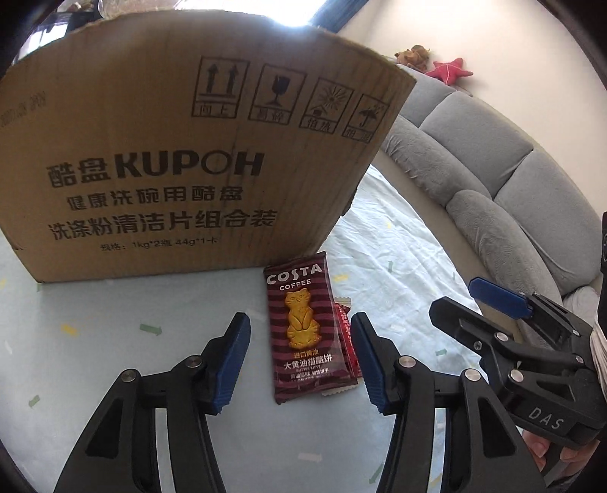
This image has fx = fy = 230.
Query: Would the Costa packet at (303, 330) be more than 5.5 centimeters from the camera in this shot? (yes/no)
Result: yes
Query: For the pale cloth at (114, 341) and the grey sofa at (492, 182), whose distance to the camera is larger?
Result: the grey sofa
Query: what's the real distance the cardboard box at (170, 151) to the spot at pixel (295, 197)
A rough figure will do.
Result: 7 centimeters
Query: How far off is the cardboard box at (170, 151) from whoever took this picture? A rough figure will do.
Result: 7 centimeters
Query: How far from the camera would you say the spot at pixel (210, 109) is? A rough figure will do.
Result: 7 centimeters
